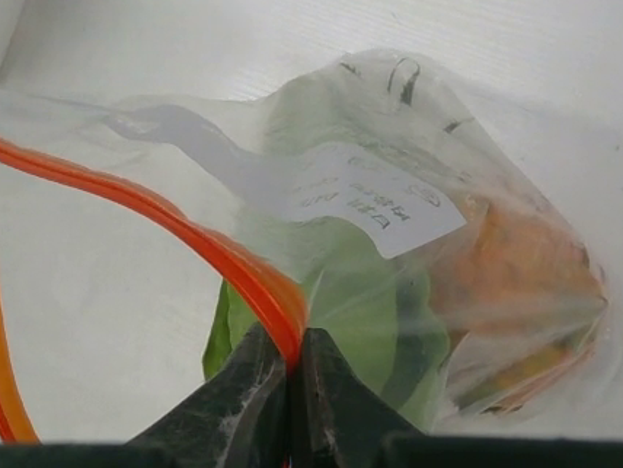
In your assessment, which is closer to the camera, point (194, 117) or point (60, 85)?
point (194, 117)

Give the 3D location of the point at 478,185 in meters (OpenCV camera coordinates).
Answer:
(0.093, -0.026, 0.353)

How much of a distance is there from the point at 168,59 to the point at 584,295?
28.9 cm

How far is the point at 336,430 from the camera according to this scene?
0.273 ft

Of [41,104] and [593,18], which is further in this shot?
[41,104]

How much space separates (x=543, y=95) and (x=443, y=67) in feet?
0.19

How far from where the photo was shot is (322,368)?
112mm

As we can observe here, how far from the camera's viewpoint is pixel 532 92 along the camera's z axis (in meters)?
0.36

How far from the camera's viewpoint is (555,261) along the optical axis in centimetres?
33.1

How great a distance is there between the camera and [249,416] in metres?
0.09

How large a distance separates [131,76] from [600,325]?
32.4cm

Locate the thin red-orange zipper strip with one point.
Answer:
[109,188]

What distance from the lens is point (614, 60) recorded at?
34.7 centimetres

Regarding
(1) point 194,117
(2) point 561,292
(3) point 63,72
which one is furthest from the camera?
(3) point 63,72

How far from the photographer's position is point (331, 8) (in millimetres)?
385

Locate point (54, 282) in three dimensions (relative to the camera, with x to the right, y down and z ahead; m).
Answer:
(-0.177, 0.033, 0.428)

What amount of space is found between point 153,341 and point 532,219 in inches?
9.69

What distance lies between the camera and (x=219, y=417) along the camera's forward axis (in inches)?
3.48
